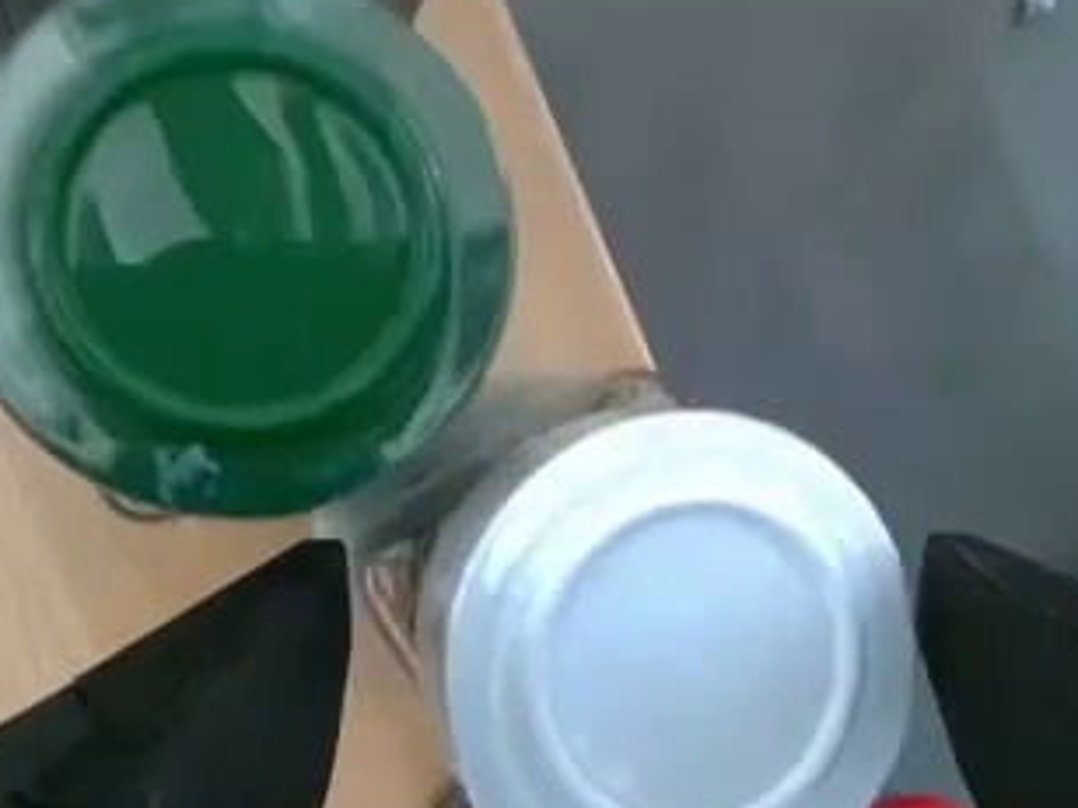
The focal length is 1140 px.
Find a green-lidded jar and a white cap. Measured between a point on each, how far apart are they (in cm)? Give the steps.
Green-lidded jar: at (229, 239), depth ≈ 8.8 cm
White cap: at (680, 676), depth ≈ 10.2 cm
Difference in the image plane ≈ 5.2 cm
Depth difference = 10.2 − 8.8 = 1.4 cm
Straight-line distance = √(difference in the image plane² + depth difference²) = √(5.2² + 1.4²) = 5.4 cm
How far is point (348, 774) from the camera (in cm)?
19.9
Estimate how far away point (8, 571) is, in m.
0.185
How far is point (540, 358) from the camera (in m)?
0.206
